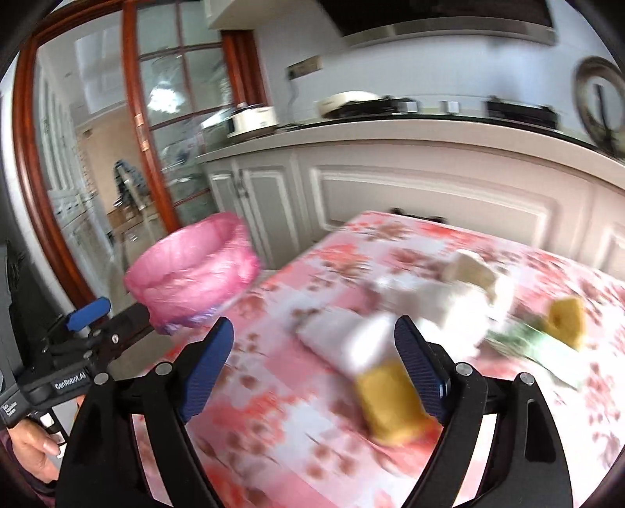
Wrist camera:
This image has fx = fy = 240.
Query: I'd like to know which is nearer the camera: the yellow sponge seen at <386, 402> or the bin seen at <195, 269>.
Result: the yellow sponge
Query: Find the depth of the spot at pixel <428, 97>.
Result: ~737 mm
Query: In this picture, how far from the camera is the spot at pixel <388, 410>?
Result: ~148 mm
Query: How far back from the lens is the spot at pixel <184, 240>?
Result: ~468 mm
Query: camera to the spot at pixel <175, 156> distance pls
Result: ~1156 mm
